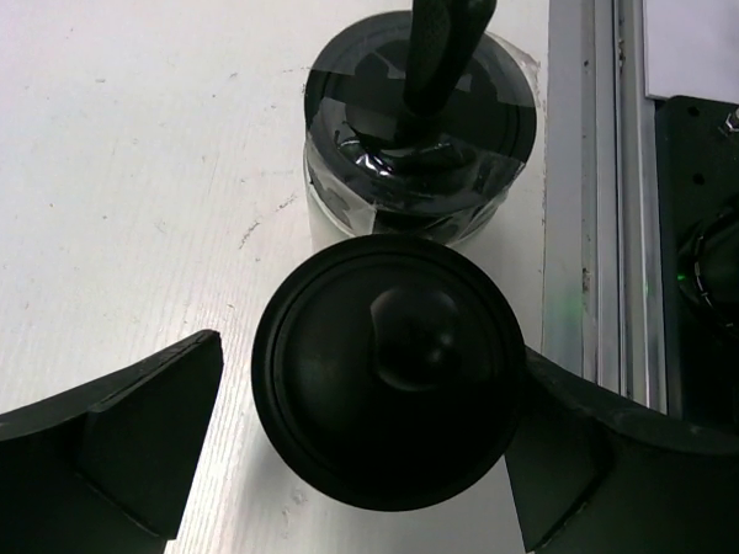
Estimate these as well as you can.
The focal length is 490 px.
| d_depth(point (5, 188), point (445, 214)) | 10.6 centimeters |
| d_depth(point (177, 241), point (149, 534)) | 12.2 centimeters |
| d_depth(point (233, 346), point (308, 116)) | 8.9 centimeters |
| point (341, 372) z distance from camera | 10.2 centimeters |
